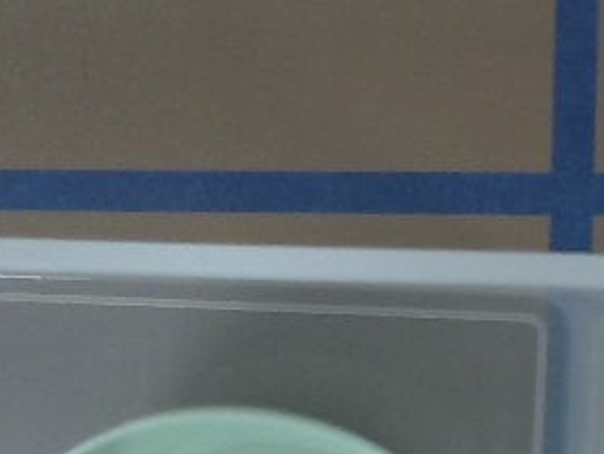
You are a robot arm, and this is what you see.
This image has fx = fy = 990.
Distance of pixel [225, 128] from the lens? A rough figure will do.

approximately 0.24 m

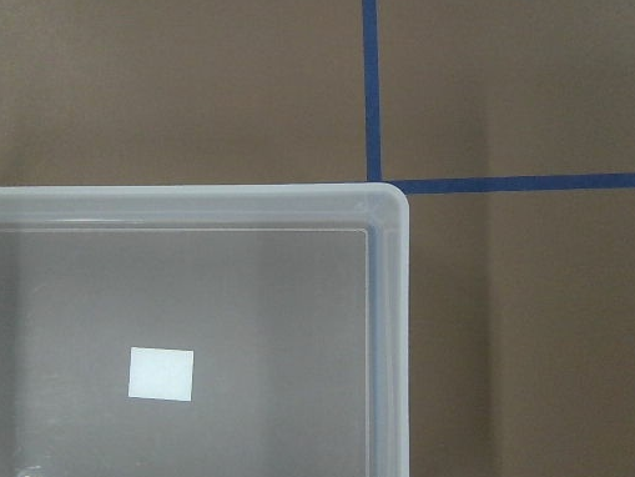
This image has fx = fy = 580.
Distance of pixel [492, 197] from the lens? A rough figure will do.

approximately 0.41 m

